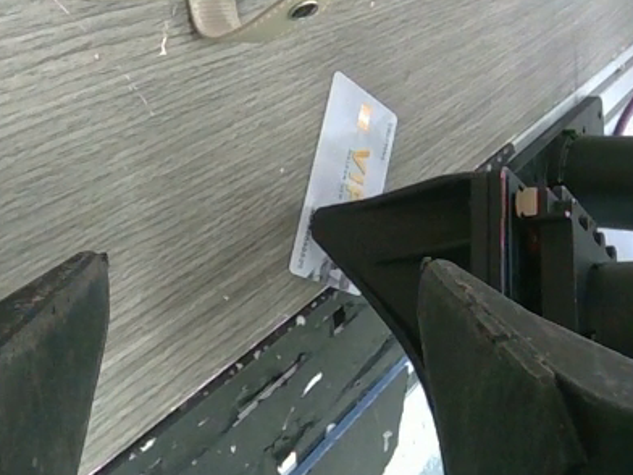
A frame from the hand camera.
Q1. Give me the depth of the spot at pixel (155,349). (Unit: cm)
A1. 22.4

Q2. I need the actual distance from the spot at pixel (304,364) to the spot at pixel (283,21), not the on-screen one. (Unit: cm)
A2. 14.0

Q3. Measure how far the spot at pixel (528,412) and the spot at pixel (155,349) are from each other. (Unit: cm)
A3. 15.8

